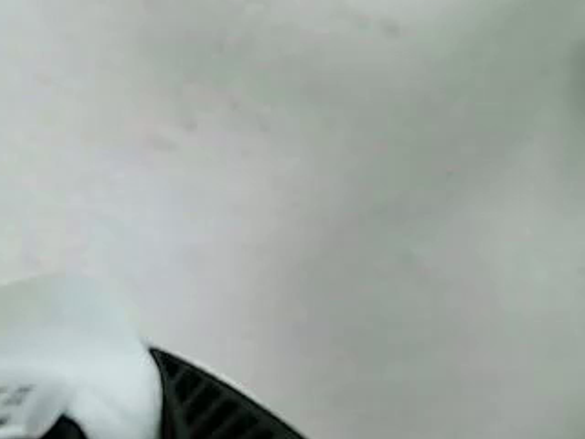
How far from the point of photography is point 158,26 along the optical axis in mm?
259

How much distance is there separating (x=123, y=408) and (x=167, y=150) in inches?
5.92

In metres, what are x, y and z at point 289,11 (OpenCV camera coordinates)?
(-0.001, -0.064, 0.260)

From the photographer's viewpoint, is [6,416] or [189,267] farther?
[189,267]

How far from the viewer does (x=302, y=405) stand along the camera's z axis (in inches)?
10.38

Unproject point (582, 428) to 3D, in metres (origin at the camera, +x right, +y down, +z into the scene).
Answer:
(0.087, 0.064, 0.263)

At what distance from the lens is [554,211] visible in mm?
262

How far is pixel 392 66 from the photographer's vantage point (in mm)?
261

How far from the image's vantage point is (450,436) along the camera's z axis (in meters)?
0.264

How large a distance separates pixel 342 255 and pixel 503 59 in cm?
7.5

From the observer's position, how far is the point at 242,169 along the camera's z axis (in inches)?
10.30

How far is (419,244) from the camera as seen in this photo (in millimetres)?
262

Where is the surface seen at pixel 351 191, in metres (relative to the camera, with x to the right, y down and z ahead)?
(0.018, -0.009, 0.262)

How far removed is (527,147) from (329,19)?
0.071m

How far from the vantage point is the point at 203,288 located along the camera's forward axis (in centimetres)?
26.3

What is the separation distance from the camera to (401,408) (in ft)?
0.865

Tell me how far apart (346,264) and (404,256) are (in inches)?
0.70

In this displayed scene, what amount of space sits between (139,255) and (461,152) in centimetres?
10.5

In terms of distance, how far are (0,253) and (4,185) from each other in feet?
0.074

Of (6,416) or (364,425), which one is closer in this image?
(6,416)

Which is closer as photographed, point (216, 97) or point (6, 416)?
point (6, 416)
